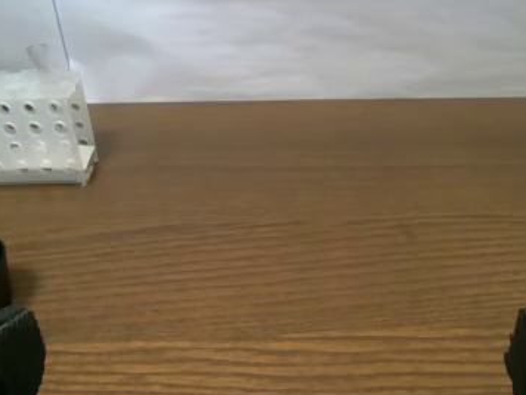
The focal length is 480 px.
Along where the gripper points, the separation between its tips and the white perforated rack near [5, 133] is 30 cm.
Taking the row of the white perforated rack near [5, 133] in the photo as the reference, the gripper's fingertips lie below it.
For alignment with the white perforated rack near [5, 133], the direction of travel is left.
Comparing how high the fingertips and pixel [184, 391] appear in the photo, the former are higher.
